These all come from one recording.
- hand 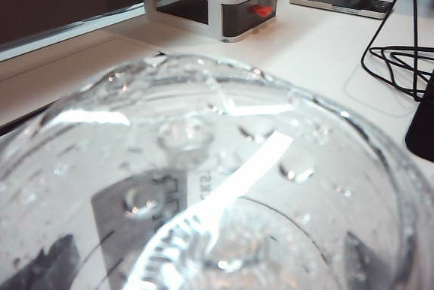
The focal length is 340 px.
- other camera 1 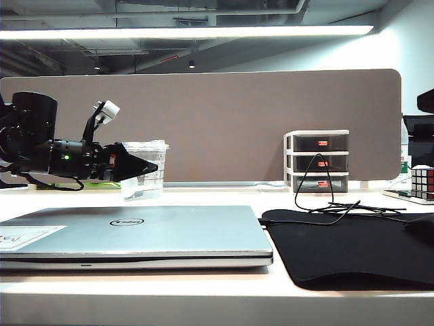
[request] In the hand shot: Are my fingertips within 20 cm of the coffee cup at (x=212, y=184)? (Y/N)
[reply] Y.
